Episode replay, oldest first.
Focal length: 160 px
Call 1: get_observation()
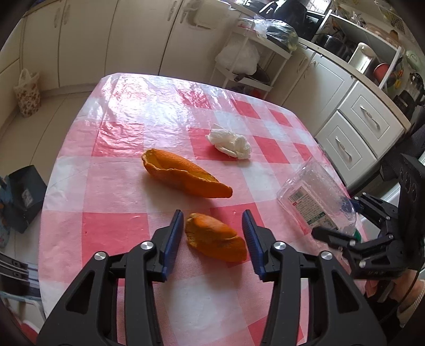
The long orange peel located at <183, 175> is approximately 1.0in in width.
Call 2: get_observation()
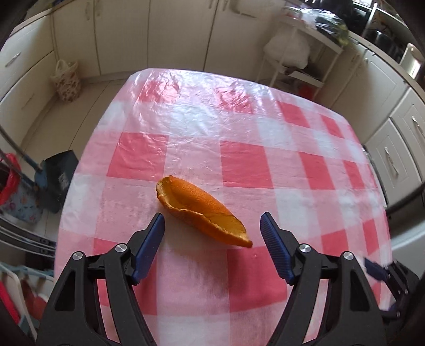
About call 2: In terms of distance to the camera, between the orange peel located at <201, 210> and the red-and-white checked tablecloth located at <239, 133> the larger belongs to the red-and-white checked tablecloth.
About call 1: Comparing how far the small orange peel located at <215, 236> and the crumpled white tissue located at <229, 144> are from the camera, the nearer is the small orange peel.
